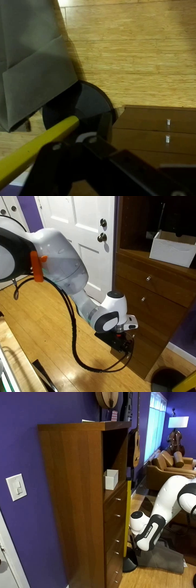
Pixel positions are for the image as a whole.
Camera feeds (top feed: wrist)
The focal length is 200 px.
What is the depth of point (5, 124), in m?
0.740
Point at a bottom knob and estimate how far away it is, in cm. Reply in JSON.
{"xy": [168, 121], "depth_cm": 63.9}
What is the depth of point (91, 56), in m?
0.853
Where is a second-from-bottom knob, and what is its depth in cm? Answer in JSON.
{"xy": [167, 138], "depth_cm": 52.1}
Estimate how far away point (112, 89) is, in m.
0.869
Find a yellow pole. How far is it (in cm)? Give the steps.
Position in the image: (25, 152)
Edge pixels: (12, 153), (23, 171)
Span in pixels = sqrt((23 - 12)**2 + (171 - 153)**2) = 21 px
Real span ~ 6.0 cm
Depth = focal length * real span / span in pixels = 200 * 6.0 / 21 = 57.1 cm
